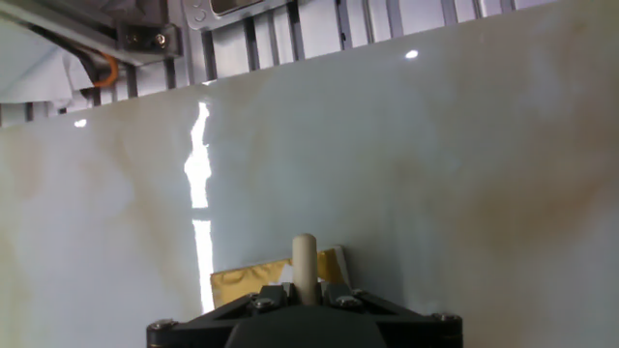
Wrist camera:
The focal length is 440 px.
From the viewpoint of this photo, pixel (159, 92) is 37.9 cm away.
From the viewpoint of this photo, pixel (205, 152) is 36.4 cm away.
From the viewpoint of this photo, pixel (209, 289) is 35.5 cm away.
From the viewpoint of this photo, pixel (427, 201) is 31.2 cm away.
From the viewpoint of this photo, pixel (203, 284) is 35.7 cm away.
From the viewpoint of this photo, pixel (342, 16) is 34.3 cm away.
